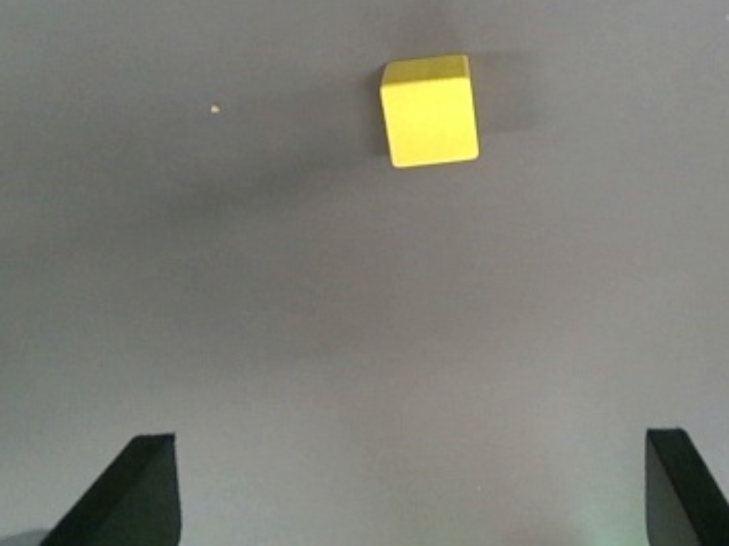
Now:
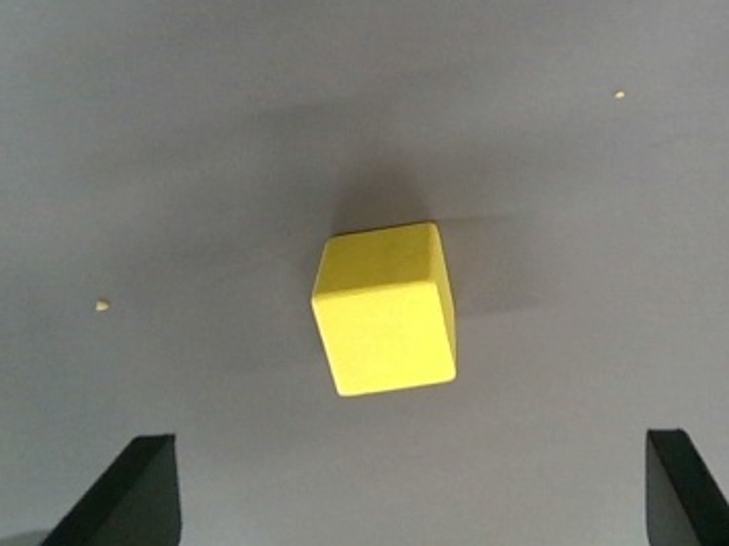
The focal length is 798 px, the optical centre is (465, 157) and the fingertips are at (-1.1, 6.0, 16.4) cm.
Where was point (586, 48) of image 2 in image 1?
out of view
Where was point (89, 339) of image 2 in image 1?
[201, 137]
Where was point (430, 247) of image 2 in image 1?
[464, 64]
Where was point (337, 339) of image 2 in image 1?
[395, 122]
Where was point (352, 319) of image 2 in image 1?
[406, 107]
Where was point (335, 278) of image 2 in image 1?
[396, 78]
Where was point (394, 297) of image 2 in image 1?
[437, 89]
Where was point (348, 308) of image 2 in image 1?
[404, 97]
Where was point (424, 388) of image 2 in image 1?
[456, 164]
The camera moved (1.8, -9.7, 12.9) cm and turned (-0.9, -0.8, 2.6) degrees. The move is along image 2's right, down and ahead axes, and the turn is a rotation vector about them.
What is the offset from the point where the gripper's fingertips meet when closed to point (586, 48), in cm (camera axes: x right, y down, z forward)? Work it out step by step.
Match in image 1: out of view, so can't triangulate
Depth by eye ≈ 31.7 cm
Right of the camera = (x − centre x) × depth / focal length = (586 − 465) × 31.7 / 798 = 4.8 cm
Down from the camera = (y − centre y) × depth / focal length = (48 − 157) × 31.7 / 798 = -4.3 cm
Offset = (right, down, depth) − fingertips = (4.8, -4.3, 31.7) − (-1.1, 6.0, 16.4) = (5.9, -10.3, 15.3) cm
Is that point where the fingertips would close? no
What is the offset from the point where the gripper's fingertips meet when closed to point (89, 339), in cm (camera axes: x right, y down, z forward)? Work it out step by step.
Match in image 1: (201, 137)
Lens distortion: small
Without the rotation = (201, 137) rotated by (0.9, 0.8, -2.6) degrees = (212, 136)
Parallax in y = 136 − 339 = -203 px
Pixels from centre = 136 − 157 = -21 px
Depth = (focal length × move down − pixels from centre × move ahead) / parallax = (798 × (-9.7) − (-21) × 12.9) / (-203) = (-7740.6 − (-270.9)) / (-203) = -7469.7 / (-203) = 36.8 cm
Right of the camera ≈ -17.5 cm
Down from the camera ≈ 8.5 cm
Offset = (right, down, depth) − fingertips = (-17.5, 8.5, 36.8) − (-1.1, 6.0, 16.4) = (-16.4, 2.5, 20.4) cm
Is that point where the fingertips would close? no
